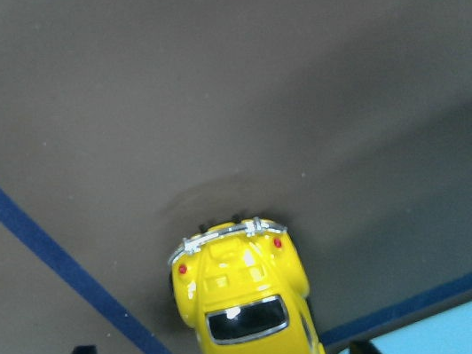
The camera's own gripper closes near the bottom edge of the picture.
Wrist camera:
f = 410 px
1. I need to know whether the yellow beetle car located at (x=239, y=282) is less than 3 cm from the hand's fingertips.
No.
